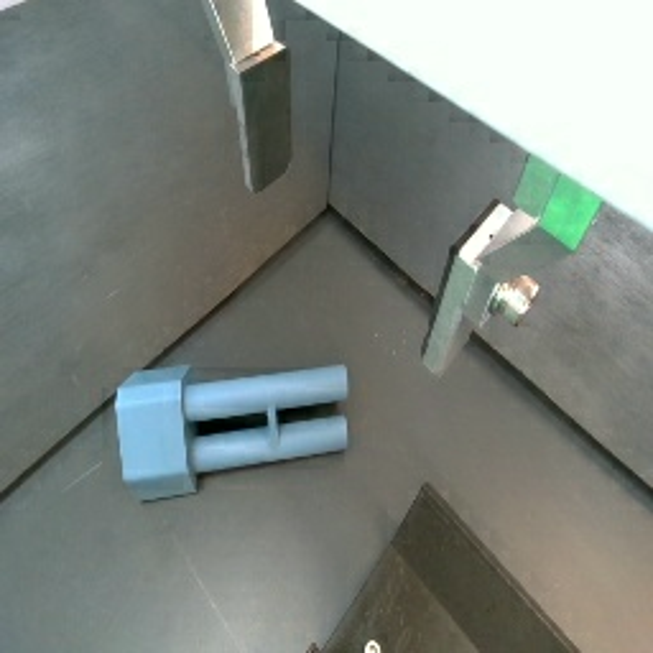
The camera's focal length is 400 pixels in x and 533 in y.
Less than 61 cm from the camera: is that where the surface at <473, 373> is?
yes
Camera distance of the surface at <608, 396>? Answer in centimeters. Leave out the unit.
28.8
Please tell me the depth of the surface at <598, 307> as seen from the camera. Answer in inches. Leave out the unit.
11.5
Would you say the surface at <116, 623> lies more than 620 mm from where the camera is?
no
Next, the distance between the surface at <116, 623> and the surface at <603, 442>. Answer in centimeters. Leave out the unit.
34.6
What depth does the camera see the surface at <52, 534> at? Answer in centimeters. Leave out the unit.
27.2
